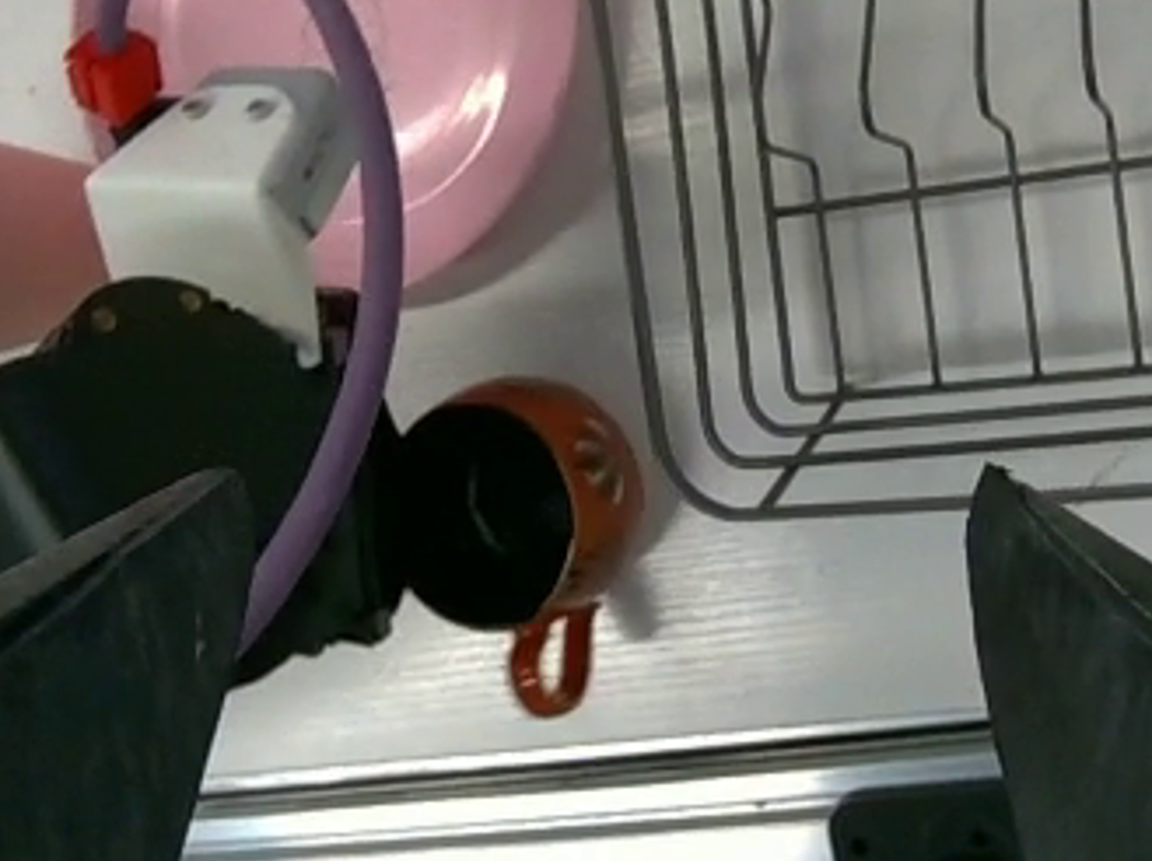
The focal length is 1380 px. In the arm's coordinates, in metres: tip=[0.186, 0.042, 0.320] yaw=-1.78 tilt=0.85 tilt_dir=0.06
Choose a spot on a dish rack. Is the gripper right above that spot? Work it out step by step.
Dish rack: pixel (1139, 96)
Spot straight below the gripper: (929, 327)
Offset right in the image: about 0.064 m
Offset up in the image: about 0.074 m
Image right, in the arm's axes = (cos(yaw), sin(yaw)) = (cos(-1.78), sin(-1.78)) = (-0.208, -0.978)
Image up, in the arm's axes = (-sin(yaw), cos(yaw)) = (0.978, -0.208)
Move = offset right * image right + offset up * image up = 0.064 * (-0.208, -0.978) + 0.074 * (0.978, -0.208) = (0.059, -0.078) m
Goal = tip + move = (0.186, 0.042) + (0.059, -0.078) = (0.245, -0.036) m
Length of the move = sqrt(0.059^2 + (-0.078)^2) = 0.098 m
Lined up (within 0.02 m)? 0.098 >= 0.02, so no
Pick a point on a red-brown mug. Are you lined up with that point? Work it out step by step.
Red-brown mug: pixel (526, 509)
Spot straight below the gripper: (929, 327)
Offset right in the image: about -0.133 m
Offset up in the image: about -0.063 m
Image right, in the arm's axes = (cos(yaw), sin(yaw)) = (cos(-1.78), sin(-1.78)) = (-0.208, -0.978)
Image up, in the arm's axes = (-sin(yaw), cos(yaw)) = (0.978, -0.208)
Move = offset right * image right + offset up * image up = -0.133 * (-0.208, -0.978) + (-0.063) * (0.978, -0.208) = (-0.034, 0.143) m
Goal = tip + move = (0.186, 0.042) + (-0.034, 0.143) = (0.152, 0.185) m
Length of the move = sqrt((-0.034)^2 + 0.143^2) = 0.147 m
Lined up (within 0.02 m)? 0.147 >= 0.02, so no
